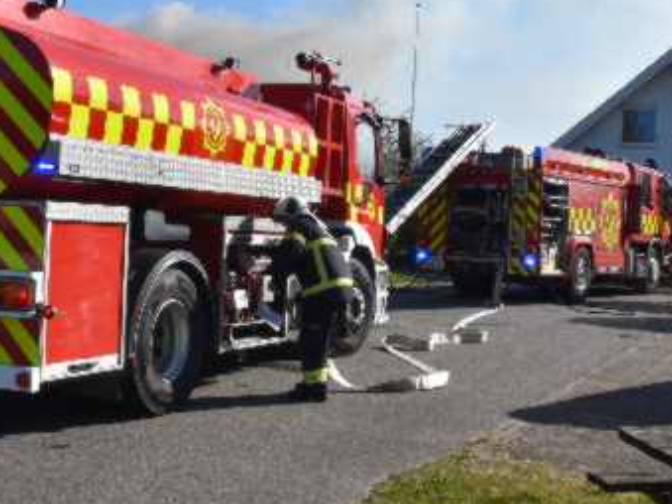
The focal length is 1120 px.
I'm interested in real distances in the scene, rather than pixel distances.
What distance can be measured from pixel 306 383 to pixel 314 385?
0.25ft

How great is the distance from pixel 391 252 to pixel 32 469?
18.7 m

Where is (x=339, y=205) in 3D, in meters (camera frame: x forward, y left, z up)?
(11.66, -0.04, 0.49)

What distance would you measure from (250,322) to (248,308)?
126 millimetres

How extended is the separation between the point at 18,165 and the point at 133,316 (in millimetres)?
1359

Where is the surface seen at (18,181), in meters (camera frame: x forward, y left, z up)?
(7.06, 2.02, 0.45)

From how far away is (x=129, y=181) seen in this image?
299 inches

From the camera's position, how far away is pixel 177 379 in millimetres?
8370

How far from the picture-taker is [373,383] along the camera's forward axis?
1011 centimetres

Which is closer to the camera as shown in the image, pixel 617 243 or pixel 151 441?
pixel 151 441

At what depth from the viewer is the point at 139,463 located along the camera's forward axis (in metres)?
6.58

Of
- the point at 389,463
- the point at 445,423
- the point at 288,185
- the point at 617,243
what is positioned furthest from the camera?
the point at 617,243

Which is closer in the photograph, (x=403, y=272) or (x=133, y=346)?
(x=133, y=346)

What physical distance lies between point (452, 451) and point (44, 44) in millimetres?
3724

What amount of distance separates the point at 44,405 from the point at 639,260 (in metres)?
17.5

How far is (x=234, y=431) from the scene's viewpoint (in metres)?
7.63

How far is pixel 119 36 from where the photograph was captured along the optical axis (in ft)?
28.2

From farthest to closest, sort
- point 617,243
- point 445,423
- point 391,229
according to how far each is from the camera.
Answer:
point 617,243 → point 391,229 → point 445,423

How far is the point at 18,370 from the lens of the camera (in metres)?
6.64

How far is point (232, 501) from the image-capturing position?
5.83 meters

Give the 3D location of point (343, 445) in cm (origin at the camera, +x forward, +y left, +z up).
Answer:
(735, -5, -126)

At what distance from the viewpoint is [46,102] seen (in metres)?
6.95

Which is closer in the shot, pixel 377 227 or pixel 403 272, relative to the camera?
pixel 377 227
